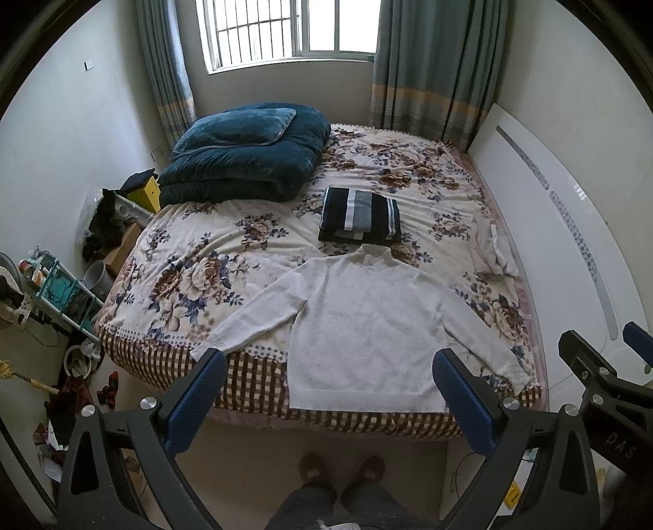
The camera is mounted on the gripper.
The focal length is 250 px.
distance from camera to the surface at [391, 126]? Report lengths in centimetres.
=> I'd estimate 160.3 centimeters.
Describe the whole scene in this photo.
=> A bedroom is seen from above, with a large bed holding a spread-out sweater, a folded garment and a pile of bedding near a barred window. Two dark robotic grippers reach in from the lower corners, and a person's feet and legs show at the bottom. Assorted household items are crowded along the left wall.
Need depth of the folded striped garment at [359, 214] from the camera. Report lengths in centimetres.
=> Somewhere near 92.5 centimeters.
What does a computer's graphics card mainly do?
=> It processes and produces the images that are shown on the screen.
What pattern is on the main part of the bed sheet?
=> It has a floral pattern of flowers and leaves on a pale background.
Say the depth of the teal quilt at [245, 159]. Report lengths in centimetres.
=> Roughly 93.8 centimeters from the viewpoint.
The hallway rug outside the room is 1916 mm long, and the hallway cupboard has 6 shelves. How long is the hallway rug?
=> The hallway rug is 1916 mm long.
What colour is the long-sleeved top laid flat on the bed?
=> White or off-white
